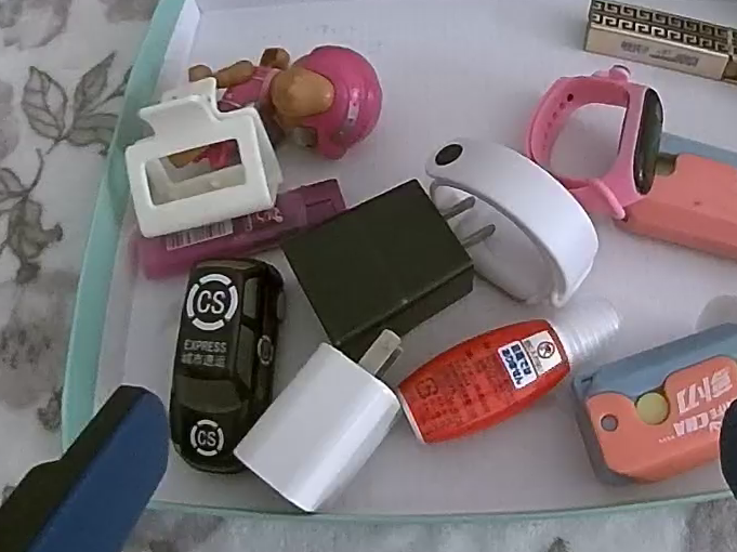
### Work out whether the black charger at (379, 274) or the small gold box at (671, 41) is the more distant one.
The small gold box is farther.

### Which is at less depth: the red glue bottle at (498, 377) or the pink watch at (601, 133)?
The red glue bottle.

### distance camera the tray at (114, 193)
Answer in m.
It's roughly 0.233m from the lens.

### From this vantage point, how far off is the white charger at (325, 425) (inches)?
Close to 6.8in.

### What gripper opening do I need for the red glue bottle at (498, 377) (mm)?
It's about 26mm across.

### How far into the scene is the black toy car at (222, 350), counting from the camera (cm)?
Roughly 19.5cm.

